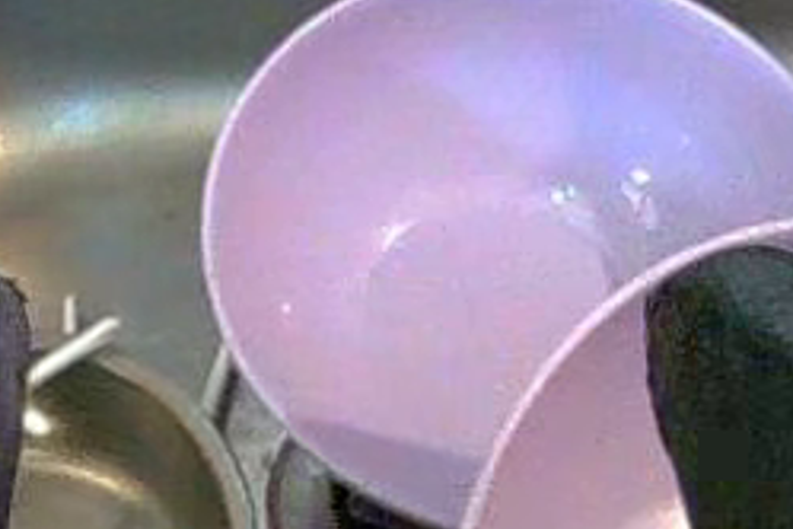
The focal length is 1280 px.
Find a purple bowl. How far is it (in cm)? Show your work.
Position in the image: (482, 138)
Edge pixels: (247, 378), (711, 15)
Span in pixels = √((711 - 247)² + (378 - 15)²) = 589 px
Real span ≈ 13.9 cm
Depth = focal length × real span / span in pixels = 1280 × 13.9 / 589 = 30.2 cm
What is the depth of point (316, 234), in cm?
30.3
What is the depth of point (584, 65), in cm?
31.4
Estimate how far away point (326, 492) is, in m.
0.324
